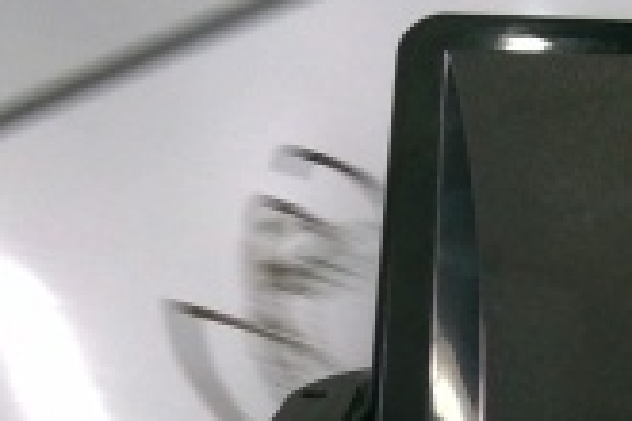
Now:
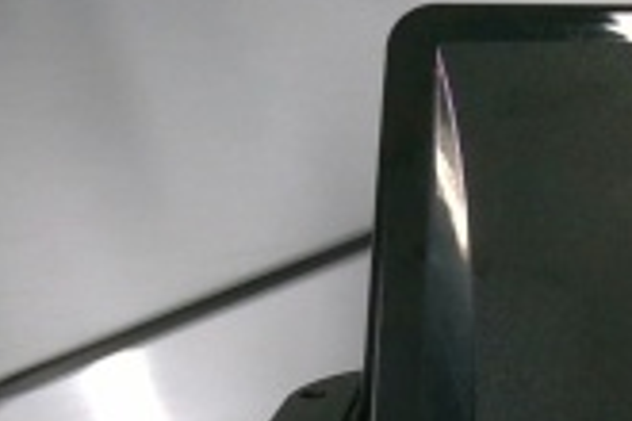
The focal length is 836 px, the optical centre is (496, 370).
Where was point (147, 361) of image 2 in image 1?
out of view
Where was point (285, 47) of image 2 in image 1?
out of view
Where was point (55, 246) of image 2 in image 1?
out of view
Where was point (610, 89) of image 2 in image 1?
moved
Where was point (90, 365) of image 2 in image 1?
out of view
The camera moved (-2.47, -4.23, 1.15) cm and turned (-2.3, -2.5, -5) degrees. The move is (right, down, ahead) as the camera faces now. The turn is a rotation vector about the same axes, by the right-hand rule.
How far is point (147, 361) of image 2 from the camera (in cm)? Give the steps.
In image 1: out of view, so can't triangulate
Depth ≈ 12.1 cm
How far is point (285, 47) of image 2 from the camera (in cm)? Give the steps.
In image 1: out of view, so can't triangulate
Depth ≈ 13.6 cm
